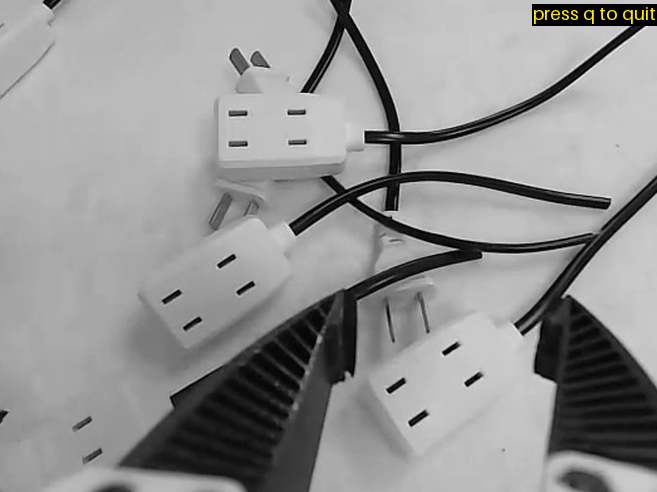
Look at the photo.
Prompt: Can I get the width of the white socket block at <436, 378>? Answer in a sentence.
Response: It measures about 3.0 cm.

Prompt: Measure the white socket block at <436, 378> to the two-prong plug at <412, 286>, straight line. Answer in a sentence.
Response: I get 3.6 cm.

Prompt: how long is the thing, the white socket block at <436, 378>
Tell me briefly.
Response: Estimated 5.7 cm.

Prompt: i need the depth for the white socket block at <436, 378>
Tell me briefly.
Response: About 18.3 cm.

